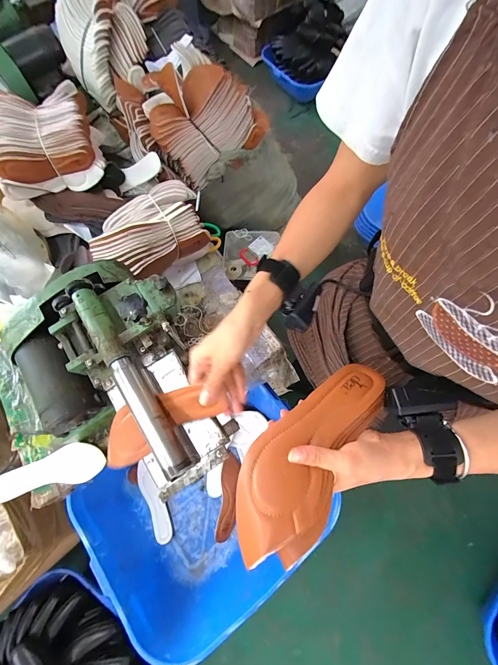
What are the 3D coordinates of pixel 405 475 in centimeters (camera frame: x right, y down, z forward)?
(15.6, 14.3, 29.0)

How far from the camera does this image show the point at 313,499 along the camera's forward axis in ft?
0.885

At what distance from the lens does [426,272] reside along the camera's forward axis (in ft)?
0.817

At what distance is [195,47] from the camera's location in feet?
2.429

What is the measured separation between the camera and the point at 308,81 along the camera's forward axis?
5.544ft

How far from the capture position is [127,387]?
0.400 m

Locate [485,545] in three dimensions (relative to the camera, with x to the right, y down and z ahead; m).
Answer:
(0.893, 0.806, 1.097)

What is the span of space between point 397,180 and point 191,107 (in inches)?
29.11

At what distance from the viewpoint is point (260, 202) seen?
119.1cm

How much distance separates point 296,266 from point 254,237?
89.8cm

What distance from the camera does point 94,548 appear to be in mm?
696

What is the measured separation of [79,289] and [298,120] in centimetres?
192.0

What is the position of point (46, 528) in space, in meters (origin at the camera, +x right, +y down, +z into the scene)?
(-0.576, 0.557, 0.823)

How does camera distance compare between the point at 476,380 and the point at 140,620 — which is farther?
the point at 140,620

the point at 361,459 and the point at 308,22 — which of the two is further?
the point at 308,22

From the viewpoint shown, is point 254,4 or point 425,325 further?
point 254,4

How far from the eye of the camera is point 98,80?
31.25 inches

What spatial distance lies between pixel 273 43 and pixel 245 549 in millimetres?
2324

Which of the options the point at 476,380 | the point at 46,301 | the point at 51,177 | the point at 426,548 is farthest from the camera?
the point at 426,548

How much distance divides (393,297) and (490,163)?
142mm

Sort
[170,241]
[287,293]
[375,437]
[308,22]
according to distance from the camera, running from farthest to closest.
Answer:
[308,22] → [170,241] → [287,293] → [375,437]

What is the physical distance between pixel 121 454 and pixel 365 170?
1.639 feet

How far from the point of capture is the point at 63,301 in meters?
0.462
